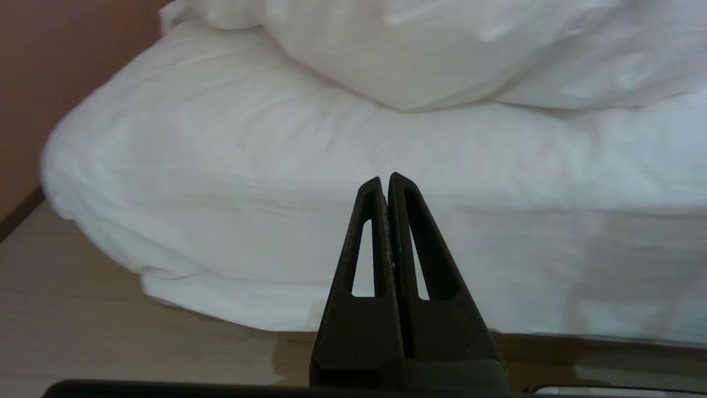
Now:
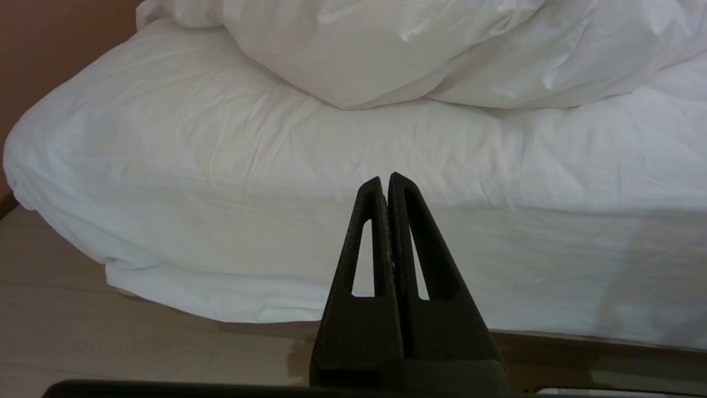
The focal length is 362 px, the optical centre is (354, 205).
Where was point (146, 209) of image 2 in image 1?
[192, 216]
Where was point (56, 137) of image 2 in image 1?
[99, 144]
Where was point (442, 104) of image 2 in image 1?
[502, 106]
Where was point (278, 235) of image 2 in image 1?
[331, 242]
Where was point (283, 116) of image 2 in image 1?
[338, 119]
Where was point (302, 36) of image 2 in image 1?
[362, 36]
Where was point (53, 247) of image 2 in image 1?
[72, 255]
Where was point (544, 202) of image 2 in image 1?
[617, 205]
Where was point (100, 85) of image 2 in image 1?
[139, 89]
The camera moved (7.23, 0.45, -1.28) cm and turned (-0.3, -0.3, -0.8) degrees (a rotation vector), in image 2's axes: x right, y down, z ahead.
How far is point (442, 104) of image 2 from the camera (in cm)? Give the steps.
Same point in image 1: (502, 106)
Lens distortion: small
With the camera's turn undone = (502, 106) rotated by (0.3, 0.3, 0.8) degrees = (506, 106)
Parallax in x = 506 - 442 = 64 px
Pixels from centre = 506 - 354 = 152 px
Depth = (focal length · move right - pixels from centre · move ahead) / parallax = (362 · 7.23 - 152 · (-1.28)) / 64 = (2617.26 - (-194.56)) / 64 = 2811.82 / 64 = 43.9 cm
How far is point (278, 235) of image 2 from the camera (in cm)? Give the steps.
Same point in image 1: (331, 242)
Lens distortion: small
With the camera's turn undone = (331, 242) rotated by (0.3, 0.3, 0.8) degrees = (332, 240)
Parallax in x = 332 - 278 = 54 px
Pixels from centre = 332 - 354 = -22 px
Depth = (focal length · move right - pixels from centre · move ahead) / parallax = (362 · 7.23 - (-22) · (-1.28)) / 54 = (2617.26 - 28.16) / 54 = 2589.1 / 54 = 47.9 cm
